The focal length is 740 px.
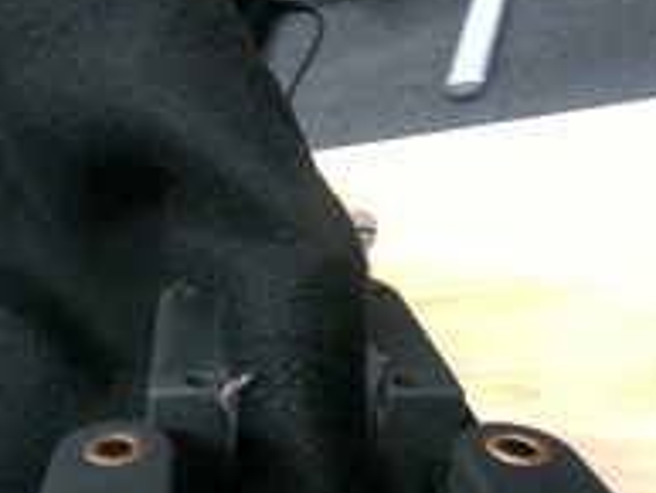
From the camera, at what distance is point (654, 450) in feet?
1.086

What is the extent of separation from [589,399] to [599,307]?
0.053 m

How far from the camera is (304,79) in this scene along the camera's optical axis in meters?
1.897

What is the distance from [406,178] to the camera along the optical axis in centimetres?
50.6

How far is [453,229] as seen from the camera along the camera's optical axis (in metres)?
0.459

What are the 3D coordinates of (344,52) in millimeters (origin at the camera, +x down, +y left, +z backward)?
(-480, -33, -1912)

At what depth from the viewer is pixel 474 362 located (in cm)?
38.9

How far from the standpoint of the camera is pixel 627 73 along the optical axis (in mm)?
1495

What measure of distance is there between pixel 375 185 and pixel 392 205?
26 millimetres

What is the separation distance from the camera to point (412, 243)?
0.462m

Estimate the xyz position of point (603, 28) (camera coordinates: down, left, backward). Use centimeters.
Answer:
(-42.6, -53.1, -160.7)

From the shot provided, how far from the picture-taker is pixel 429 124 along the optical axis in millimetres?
1595

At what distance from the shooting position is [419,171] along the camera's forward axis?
50.7 cm

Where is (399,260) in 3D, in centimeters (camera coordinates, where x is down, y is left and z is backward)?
(0.9, -4.1, -45.6)
